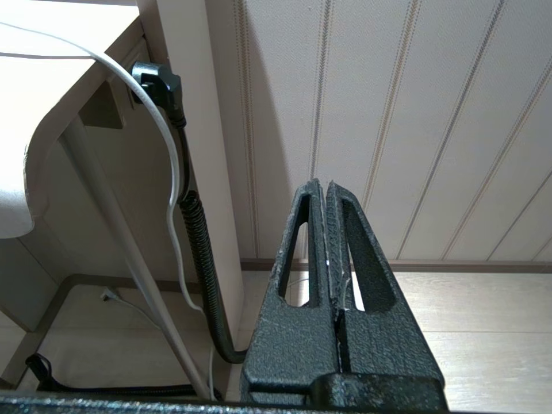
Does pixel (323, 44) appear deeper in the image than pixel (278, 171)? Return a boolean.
False
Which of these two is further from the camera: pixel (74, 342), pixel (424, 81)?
Pixel (74, 342).
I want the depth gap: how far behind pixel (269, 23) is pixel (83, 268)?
~41.6 cm.
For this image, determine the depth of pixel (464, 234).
~90.5 cm.
